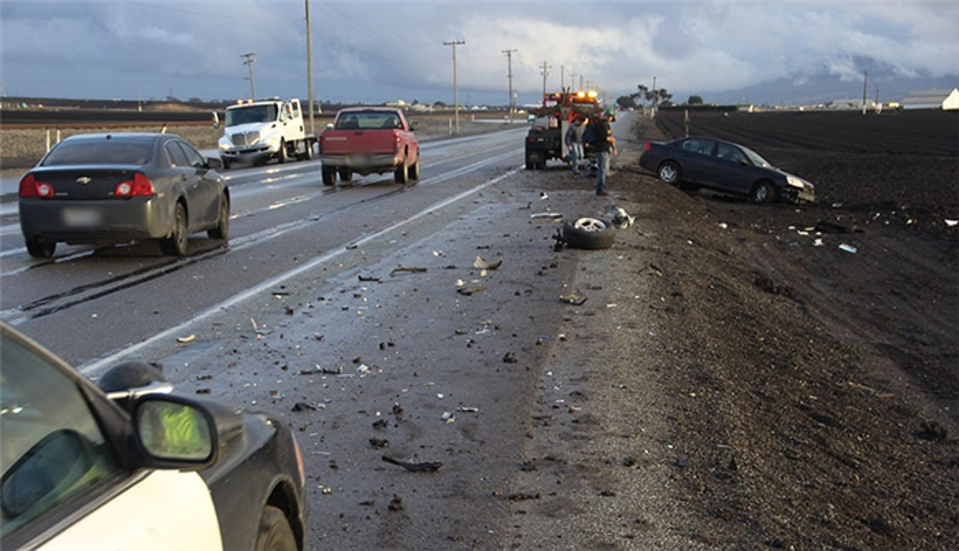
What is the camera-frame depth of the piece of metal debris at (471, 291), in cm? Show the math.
Edge pixels: (456, 291), (485, 290)
True size parallel to the image plane: about 30.7 cm
Size in pixels = sqrt((485 - 456)^2 + (291 - 290)^2) = 29 px
Focal length: about 1040 px
Depth = focal length * true size / size in pixels = 1040 * 30.7 / 29 = 1101.0 cm
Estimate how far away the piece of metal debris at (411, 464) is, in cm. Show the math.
Edge pixels: (380, 458), (442, 465)
True size parallel to the image plane: about 34.0 cm
Size in pixels = sqrt((442 - 380)^2 + (465 - 458)^2) = 62 px
Depth = focal length * true size / size in pixels = 1040 * 34.0 / 62 = 570.3 cm
